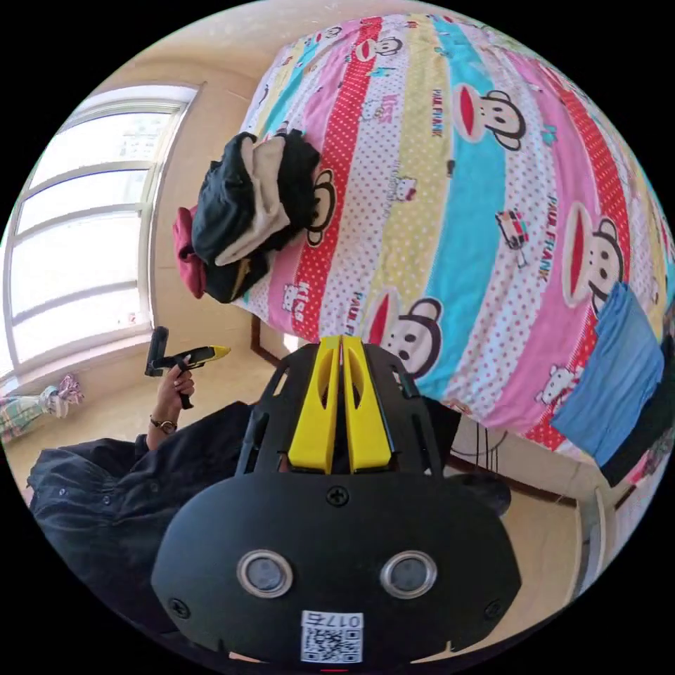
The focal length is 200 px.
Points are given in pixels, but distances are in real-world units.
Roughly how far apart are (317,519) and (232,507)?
24 mm

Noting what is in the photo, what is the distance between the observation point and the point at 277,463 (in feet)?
0.19

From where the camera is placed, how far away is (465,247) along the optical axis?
20.0 cm

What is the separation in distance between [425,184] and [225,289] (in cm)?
47.7

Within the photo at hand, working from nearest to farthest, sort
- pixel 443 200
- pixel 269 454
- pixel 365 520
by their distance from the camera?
pixel 365 520 < pixel 269 454 < pixel 443 200

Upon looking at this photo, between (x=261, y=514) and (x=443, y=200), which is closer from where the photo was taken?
(x=261, y=514)

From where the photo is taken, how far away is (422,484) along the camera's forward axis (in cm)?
4.6

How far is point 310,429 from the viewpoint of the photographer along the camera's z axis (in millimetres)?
68

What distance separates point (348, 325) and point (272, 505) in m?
0.29

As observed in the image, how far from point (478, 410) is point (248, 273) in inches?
21.16

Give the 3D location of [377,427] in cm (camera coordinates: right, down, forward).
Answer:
(1.5, 3.1, 6.9)

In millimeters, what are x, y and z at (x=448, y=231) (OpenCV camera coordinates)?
(144, -146, 207)

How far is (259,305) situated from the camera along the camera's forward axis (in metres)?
0.47

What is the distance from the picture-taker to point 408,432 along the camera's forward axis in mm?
66

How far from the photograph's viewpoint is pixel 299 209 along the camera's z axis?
0.30 meters

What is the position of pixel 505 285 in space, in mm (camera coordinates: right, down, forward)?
(206, -72, 182)

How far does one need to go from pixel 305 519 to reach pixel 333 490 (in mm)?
11

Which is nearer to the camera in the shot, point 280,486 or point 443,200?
point 280,486

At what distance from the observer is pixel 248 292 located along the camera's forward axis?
0.48 metres

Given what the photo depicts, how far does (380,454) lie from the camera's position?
2.38 inches

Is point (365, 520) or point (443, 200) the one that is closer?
point (365, 520)

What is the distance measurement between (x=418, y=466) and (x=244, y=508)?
0.181 feet

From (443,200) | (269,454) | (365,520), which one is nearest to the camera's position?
(365,520)
